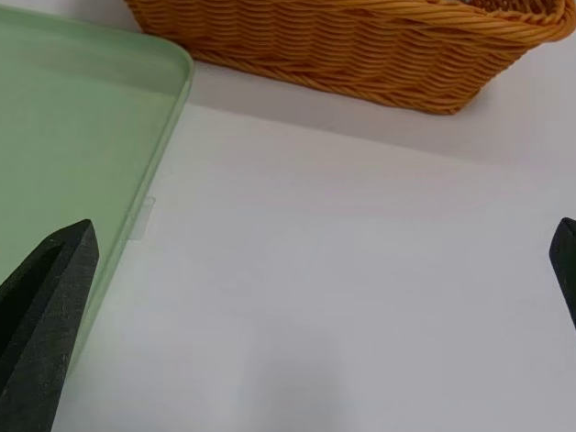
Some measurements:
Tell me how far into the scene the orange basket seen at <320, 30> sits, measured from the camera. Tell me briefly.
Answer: 359 mm or so.
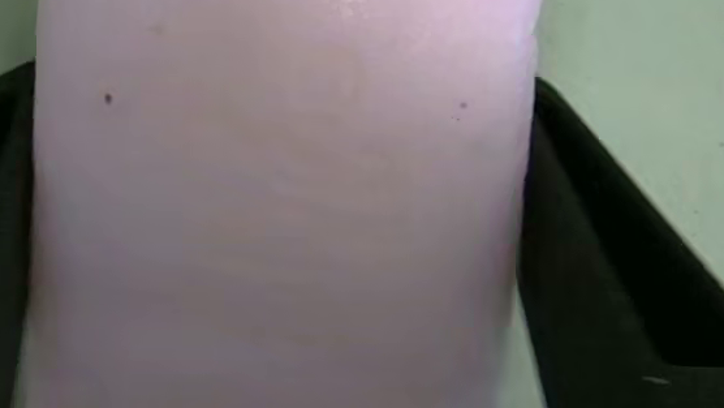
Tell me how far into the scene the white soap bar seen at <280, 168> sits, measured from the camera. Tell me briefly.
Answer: 102 mm or so.
